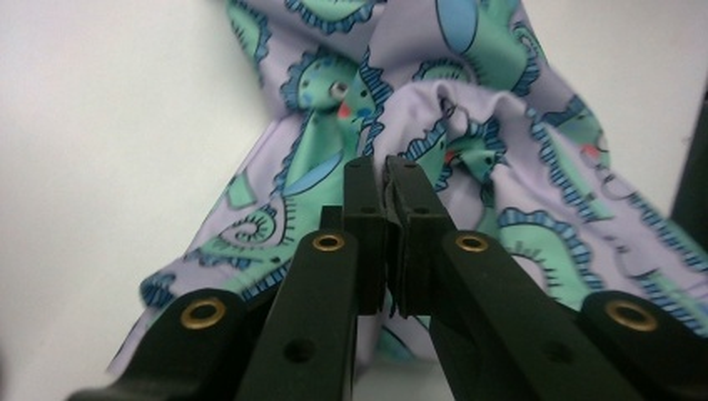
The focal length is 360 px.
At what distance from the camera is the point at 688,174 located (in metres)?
0.151

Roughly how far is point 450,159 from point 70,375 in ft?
0.488

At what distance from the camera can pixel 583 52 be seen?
0.638ft

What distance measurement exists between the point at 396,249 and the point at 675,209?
0.419 ft

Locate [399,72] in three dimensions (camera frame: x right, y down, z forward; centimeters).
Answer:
(1.8, -5.0, 14.2)

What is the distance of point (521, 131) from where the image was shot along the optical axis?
0.432 feet

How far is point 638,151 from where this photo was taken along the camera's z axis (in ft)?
0.522

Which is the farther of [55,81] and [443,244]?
[55,81]

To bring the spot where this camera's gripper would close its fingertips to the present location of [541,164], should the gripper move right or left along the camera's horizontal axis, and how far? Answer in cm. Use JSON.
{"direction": "right", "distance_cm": 5.8}

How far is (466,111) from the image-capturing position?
13.0cm

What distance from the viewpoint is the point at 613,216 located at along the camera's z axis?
12.0cm

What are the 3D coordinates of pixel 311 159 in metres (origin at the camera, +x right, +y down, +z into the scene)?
(-0.018, -0.017, 0.150)

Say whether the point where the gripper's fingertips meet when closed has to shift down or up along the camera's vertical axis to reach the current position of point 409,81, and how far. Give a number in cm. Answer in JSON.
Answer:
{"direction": "up", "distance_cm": 4.9}

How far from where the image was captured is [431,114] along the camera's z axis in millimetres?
127

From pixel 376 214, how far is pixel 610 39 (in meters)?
0.202

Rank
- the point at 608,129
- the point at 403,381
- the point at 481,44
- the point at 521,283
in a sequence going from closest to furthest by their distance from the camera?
the point at 521,283 → the point at 403,381 → the point at 481,44 → the point at 608,129

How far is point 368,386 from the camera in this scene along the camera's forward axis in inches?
4.45

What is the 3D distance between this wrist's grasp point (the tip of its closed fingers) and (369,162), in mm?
15

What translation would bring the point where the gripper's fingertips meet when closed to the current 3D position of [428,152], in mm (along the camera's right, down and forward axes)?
(16, -19, 16)

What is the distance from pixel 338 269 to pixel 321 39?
12.0 centimetres

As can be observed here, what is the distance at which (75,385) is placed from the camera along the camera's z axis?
11.4 centimetres

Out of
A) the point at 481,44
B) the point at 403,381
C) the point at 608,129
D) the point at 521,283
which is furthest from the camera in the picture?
the point at 608,129

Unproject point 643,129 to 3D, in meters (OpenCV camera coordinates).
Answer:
(0.133, -0.033, 0.166)

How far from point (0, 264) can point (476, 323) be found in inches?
6.70

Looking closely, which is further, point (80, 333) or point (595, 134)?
point (595, 134)

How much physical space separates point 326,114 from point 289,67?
2.7cm
